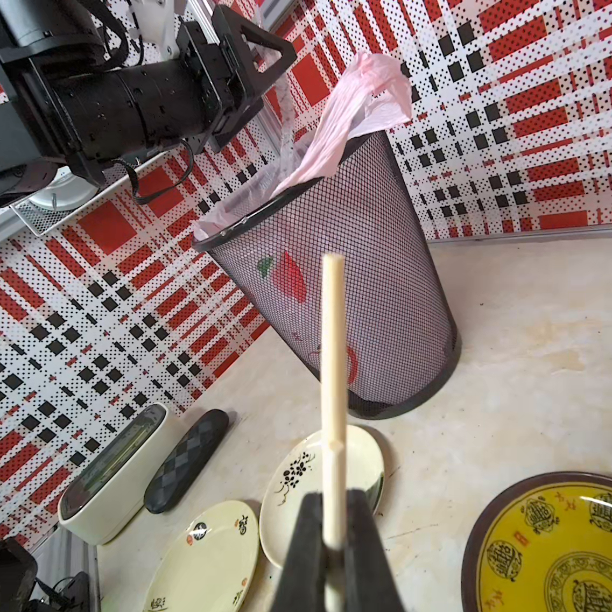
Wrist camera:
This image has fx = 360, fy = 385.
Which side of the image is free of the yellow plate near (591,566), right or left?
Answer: left
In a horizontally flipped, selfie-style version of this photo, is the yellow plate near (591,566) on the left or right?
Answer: left
